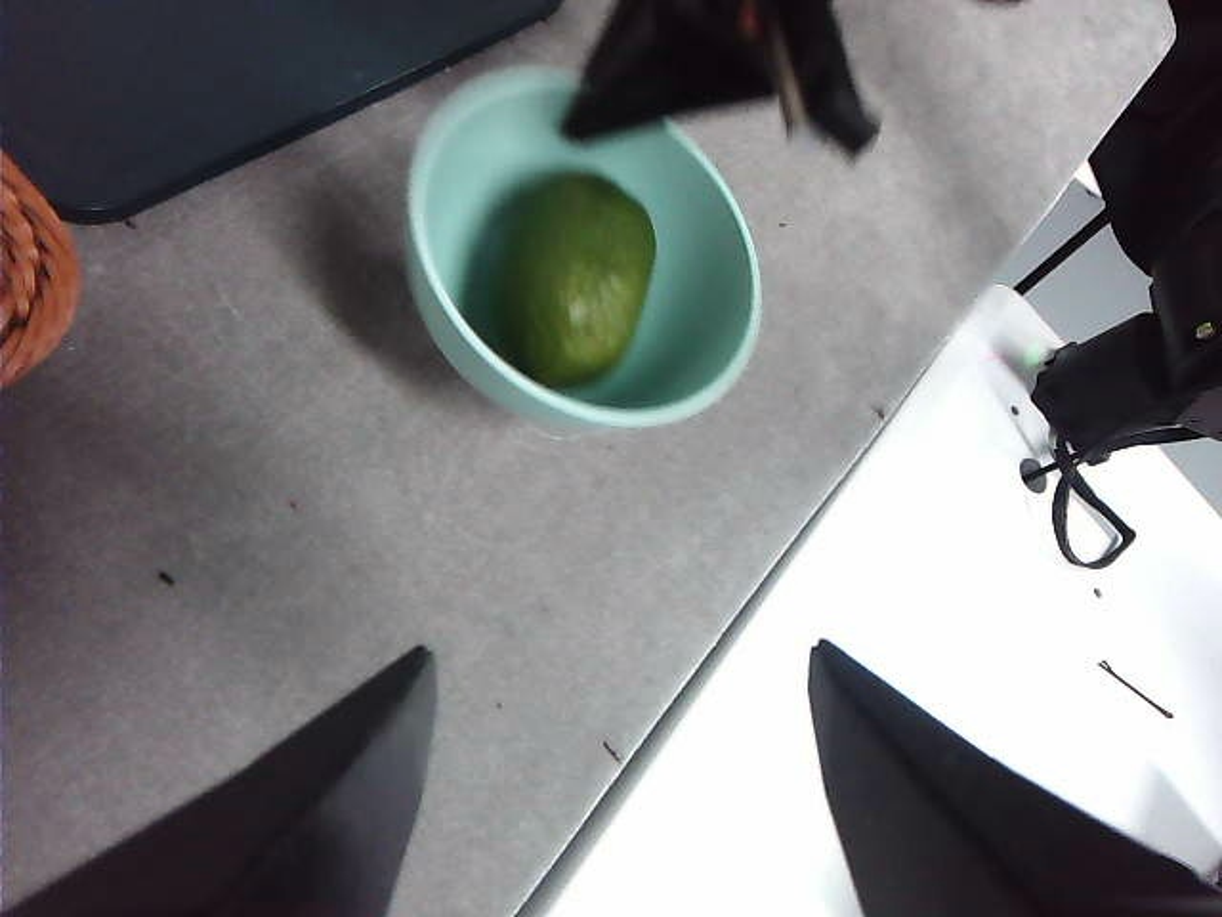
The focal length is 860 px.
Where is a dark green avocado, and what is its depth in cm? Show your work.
Pixel: (579, 277)
Edge pixels: (502, 265), (643, 297)
Span in pixels = √((643 - 502)² + (297 - 265)²) = 145 px
Actual span ≈ 5.1 cm
Depth = focal length · actual span / span in pixels = 860 · 5.1 / 145 = 30.2 cm
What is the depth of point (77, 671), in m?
0.249
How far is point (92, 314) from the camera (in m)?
0.281
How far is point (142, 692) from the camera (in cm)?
25.5
